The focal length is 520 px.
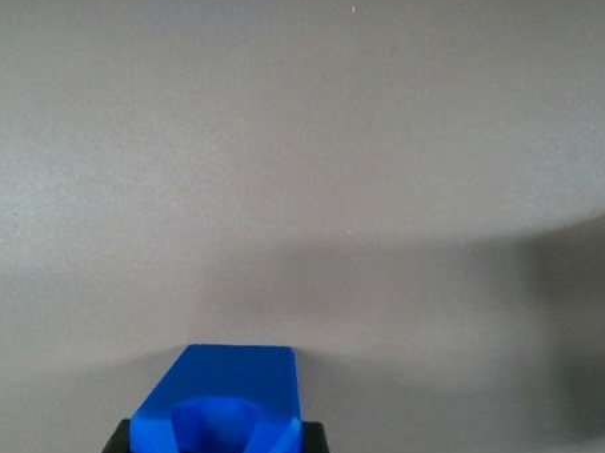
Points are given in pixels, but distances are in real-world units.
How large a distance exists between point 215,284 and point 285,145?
64 millimetres

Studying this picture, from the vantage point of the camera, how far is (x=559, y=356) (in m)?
0.22

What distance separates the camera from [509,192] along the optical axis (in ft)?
0.71

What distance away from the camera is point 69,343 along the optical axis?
20.8 centimetres

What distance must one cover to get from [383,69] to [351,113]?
22 mm

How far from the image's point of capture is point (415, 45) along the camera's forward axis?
0.706 ft

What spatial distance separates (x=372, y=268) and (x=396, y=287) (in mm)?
13

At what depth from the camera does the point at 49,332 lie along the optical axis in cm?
20.7

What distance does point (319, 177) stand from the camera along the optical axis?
0.21 meters

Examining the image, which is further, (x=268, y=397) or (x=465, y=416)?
(x=465, y=416)

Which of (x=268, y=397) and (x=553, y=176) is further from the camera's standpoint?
(x=553, y=176)

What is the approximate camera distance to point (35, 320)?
0.21 m

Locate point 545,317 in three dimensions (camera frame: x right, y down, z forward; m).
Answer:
(0.100, 0.038, 0.218)

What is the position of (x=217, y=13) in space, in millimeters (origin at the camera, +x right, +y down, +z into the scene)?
(-35, -86, 211)

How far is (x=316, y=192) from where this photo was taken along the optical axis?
213 mm

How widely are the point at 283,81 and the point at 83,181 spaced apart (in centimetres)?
9.2

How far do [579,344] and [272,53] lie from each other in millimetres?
174

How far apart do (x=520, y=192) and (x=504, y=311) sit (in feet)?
0.16

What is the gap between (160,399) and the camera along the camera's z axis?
0.14m

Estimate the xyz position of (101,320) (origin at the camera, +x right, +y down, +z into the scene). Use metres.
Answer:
(-0.085, 0.040, 0.209)
